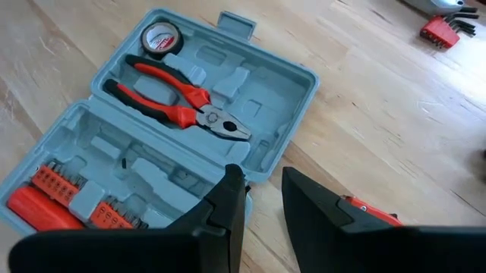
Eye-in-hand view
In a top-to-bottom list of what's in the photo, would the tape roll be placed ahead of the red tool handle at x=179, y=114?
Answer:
yes
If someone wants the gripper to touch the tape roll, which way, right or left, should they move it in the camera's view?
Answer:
left
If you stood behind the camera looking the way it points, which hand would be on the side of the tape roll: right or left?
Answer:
left
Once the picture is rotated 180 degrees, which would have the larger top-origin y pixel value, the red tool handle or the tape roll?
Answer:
the tape roll
